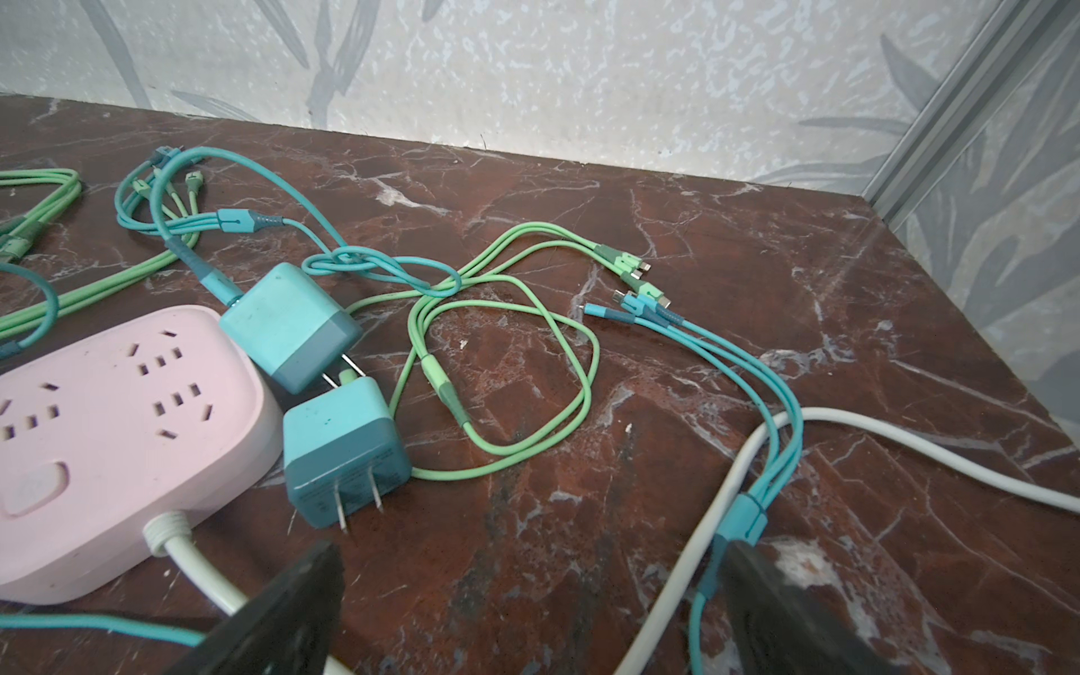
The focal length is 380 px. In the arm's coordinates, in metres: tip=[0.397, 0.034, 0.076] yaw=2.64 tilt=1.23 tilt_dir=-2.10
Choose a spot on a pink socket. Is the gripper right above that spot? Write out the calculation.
Pink socket: pixel (117, 420)
Spot straight below the gripper: (513, 615)
Gap right in the image: about -0.158 m
Gap up in the image: about 0.056 m
Image right, in the arm's axes = (cos(yaw), sin(yaw)) = (cos(2.64), sin(2.64)) = (-0.877, 0.481)
Image up, in the arm's axes = (-sin(yaw), cos(yaw)) = (-0.481, -0.877)
Move = gap right * image right + gap up * image up = -0.158 * (-0.877, 0.481) + 0.056 * (-0.481, -0.877) = (0.112, -0.125) m
Goal = tip + move = (0.397, 0.034) + (0.112, -0.125) = (0.509, -0.091) m
Length of the move = sqrt(0.112^2 + (-0.125)^2) = 0.168 m
Lined up (within 0.02 m)? 0.168 >= 0.02, so no
